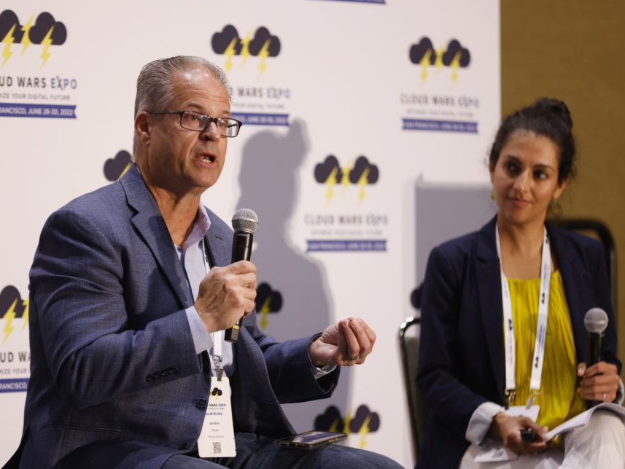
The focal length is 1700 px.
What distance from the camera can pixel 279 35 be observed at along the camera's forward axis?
8.12 meters

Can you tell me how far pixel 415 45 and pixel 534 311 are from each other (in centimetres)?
262

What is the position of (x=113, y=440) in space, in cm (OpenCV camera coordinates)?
(-53, 54, 449)

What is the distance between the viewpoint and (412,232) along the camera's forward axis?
8.60m

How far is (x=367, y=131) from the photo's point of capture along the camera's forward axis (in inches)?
333

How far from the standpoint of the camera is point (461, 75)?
349 inches

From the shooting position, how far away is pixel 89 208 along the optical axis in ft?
15.2

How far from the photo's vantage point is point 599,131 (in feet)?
36.1

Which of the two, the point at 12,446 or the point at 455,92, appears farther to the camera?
the point at 455,92

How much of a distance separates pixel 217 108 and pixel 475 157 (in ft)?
12.9

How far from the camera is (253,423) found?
202 inches

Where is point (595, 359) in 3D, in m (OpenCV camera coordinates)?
(1.00, 0.44, 6.00)

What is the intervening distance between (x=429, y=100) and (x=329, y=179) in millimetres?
793

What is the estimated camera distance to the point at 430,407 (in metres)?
6.48

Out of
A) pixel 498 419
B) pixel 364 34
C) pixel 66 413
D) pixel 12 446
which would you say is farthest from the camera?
pixel 364 34

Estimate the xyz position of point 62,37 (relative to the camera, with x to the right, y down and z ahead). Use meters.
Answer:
(-1.08, -0.85, 7.35)

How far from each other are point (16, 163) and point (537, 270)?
87.9 inches

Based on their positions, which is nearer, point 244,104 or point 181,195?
point 181,195

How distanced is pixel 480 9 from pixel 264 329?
221 cm

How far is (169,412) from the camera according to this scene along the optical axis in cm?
458

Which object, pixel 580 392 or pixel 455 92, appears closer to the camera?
pixel 580 392

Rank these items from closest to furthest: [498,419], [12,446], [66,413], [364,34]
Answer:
[66,413] < [498,419] < [12,446] < [364,34]

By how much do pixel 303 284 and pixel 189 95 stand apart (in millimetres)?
3142
